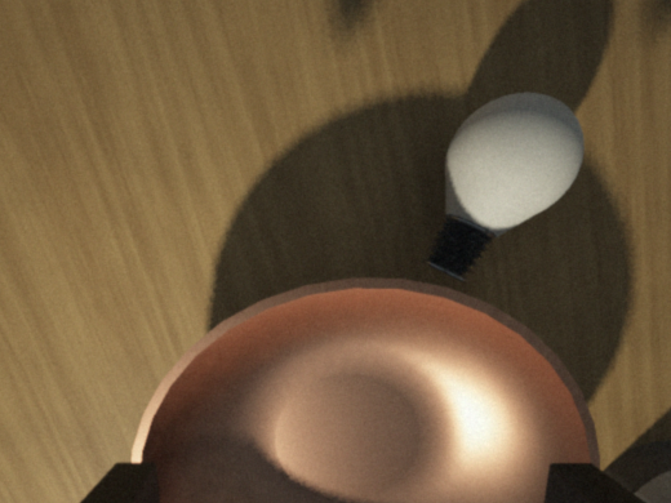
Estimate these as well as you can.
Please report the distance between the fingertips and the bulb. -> 91 millimeters
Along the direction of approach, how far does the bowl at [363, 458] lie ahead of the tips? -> 78 millimeters
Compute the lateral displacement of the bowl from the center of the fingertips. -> 17 millimeters to the right
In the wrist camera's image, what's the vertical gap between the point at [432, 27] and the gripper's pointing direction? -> 115 millimeters up
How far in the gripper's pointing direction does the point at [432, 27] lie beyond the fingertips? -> 74 millimeters
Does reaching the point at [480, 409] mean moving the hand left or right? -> Right
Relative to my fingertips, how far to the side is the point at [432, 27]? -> 33 millimeters to the right
